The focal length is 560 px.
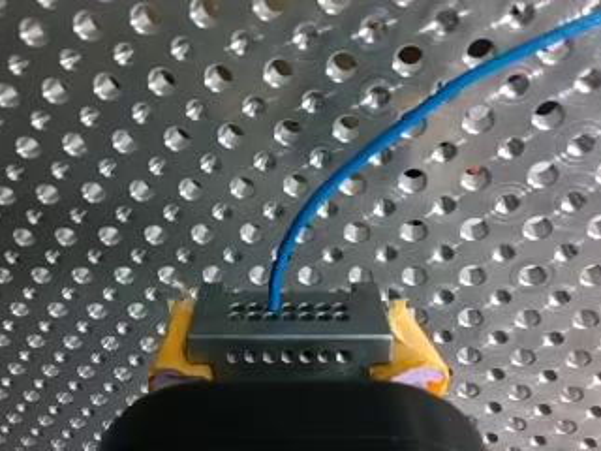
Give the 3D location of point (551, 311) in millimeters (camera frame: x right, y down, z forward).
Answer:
(93, 32, 213)

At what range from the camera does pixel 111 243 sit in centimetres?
23.0

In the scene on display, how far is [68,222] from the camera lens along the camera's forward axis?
22.7 cm

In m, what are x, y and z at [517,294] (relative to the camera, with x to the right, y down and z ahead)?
(0.080, 0.025, 0.211)

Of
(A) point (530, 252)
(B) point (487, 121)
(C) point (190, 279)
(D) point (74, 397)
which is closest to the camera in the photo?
(B) point (487, 121)

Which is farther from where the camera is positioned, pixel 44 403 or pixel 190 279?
pixel 44 403

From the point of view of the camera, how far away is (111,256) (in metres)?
0.234

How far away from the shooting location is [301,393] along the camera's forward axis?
0.081 metres

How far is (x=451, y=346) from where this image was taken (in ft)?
0.753

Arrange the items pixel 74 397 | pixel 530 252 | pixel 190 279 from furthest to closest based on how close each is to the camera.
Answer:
pixel 74 397 → pixel 190 279 → pixel 530 252

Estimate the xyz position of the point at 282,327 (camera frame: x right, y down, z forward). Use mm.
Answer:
(-4, 21, 114)

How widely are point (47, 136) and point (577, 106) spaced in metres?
0.179

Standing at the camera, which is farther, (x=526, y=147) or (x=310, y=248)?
(x=310, y=248)

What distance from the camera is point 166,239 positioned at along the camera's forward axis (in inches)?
8.85

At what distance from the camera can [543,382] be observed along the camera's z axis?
0.761 ft

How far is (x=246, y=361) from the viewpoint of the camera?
113 mm

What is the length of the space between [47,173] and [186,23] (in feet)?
0.278

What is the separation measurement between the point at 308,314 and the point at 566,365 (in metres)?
0.152

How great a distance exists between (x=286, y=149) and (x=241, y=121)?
18 mm

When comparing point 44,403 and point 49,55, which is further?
point 44,403

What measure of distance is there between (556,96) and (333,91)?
6.6 centimetres

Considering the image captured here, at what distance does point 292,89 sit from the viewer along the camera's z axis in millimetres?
183

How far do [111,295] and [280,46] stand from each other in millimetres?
137
